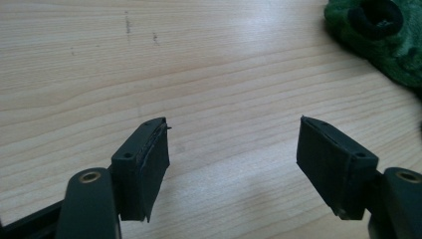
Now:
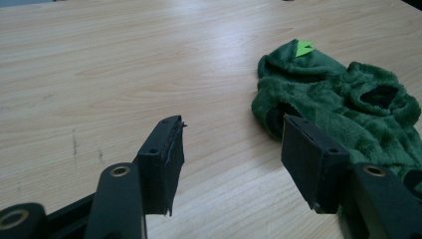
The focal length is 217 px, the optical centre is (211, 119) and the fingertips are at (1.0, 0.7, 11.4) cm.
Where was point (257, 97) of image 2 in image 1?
[333, 1]
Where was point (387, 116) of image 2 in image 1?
out of view
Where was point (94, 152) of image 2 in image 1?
[148, 34]
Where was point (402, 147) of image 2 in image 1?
out of view
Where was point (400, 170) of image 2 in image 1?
out of view
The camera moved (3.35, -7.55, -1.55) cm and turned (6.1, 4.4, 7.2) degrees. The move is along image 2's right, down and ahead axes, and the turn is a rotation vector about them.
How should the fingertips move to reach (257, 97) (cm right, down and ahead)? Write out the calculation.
Match in image 1: (333, 1)
Lens distortion: small
With the camera's turn undone = (333, 1) rotated by (-6.1, -4.4, -7.2) degrees = (294, 21)
Disparity in y = 21 - 97 = -76 px
Pixels from centre = 21 - 119 = -98 px
Depth = (focal length * move down - pixels from centre * move ahead) / disparity = (217 * (-7.55) - (-98) * (-1.55)) / (-76) = (-1638.35 - 151.9) / (-76) = -1790.25 / (-76) = 23.6 cm
Right of the camera = (x - centre x) * depth / focal length = (257 - 211) * 23.6 / 217 = 5.0 cm
Down from the camera = (y - centre y) * depth / focal length = (97 - 119) * 23.6 / 217 = -2.4 cm
From the fingertips = (right, down, depth) - fingertips = (5.0, -2.4, 23.6) - (1.0, 0.7, 11.4) = (4.0, -3.1, 12.2) cm
Is that point where the fingertips would close? no
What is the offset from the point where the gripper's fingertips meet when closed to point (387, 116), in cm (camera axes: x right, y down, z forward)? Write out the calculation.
Match in image 1: out of view, so can't triangulate
Estimated depth ~ 22.6 cm
Right of the camera ~ 18.6 cm
Down from the camera ~ -0.4 cm
From the fingertips = (right, down, depth) - fingertips = (18.6, -0.4, 22.6) - (1.0, 0.7, 11.4) = (17.6, -1.1, 11.2) cm
Is that point where the fingertips would close? no
